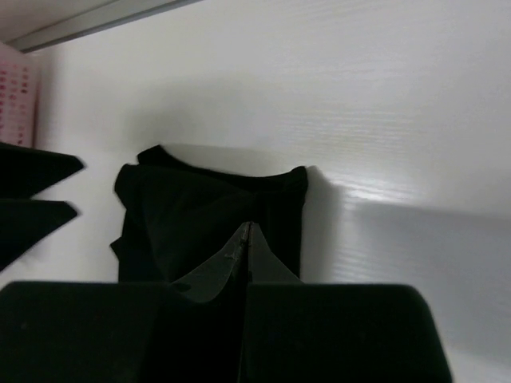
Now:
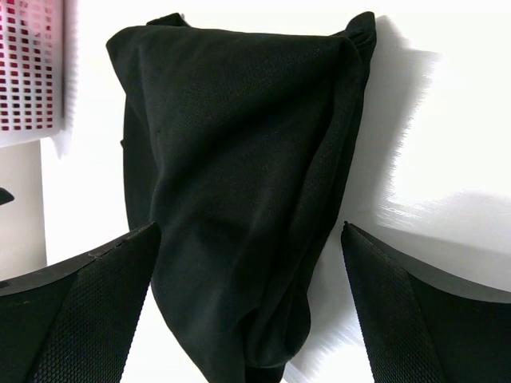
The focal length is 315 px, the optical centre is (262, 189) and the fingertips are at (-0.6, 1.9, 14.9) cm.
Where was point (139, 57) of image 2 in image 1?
[142, 191]
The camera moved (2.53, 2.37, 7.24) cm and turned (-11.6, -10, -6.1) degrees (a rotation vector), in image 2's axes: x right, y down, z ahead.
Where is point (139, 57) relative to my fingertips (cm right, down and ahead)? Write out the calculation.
Same point in image 1: (142, 191)
Lens distortion: small
With the camera's turn undone = (142, 191) rotated by (11.6, 10, 6.1) degrees = (204, 118)
Parallax in x = 204 − 139 = 65 px
Pixels from centre = 204 − 262 = -58 px
Depth = (focal length × move right − pixels from centre × move ahead) ÷ parallax = (315 × 2.53 − (-58) × 7.24) ÷ 65 = (796.95 − (-419.92)) ÷ 65 = 1216.87 ÷ 65 = 18.7 cm
Right of the camera ≈ -7.5 cm
Down from the camera ≈ -8.0 cm
Offset = (right, down, depth) − fingertips = (-7.5, -8.0, 18.7) − (-0.6, 1.9, 14.9) = (-6.9, -9.9, 3.8) cm
Between the fingers? no
